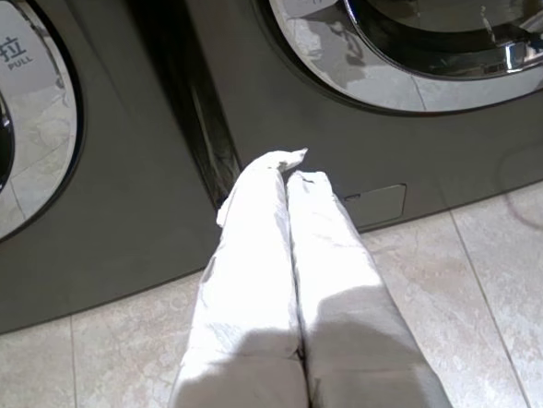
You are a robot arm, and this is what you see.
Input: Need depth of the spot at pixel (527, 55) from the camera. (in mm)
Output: approximately 713 mm
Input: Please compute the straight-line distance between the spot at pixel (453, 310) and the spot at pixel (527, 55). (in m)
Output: approximately 0.419 m
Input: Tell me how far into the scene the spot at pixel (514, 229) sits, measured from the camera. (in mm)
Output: approximately 1011 mm
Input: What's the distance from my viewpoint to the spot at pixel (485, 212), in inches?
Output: approximately 40.7 in
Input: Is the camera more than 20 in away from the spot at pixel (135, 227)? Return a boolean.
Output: true
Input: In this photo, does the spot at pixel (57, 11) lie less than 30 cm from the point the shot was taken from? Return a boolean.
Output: false
